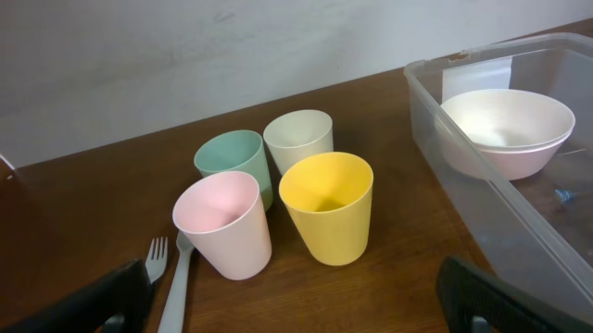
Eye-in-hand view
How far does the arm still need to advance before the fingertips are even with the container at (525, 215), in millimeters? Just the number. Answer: 74
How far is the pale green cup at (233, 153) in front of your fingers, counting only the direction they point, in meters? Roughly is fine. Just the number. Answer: 0.27
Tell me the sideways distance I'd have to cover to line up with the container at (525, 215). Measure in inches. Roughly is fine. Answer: right 5
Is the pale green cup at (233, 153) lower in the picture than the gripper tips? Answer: no
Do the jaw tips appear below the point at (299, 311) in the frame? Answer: no
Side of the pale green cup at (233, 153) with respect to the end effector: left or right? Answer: left
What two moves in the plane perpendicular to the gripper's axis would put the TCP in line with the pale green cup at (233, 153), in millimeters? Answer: left 78, down 74
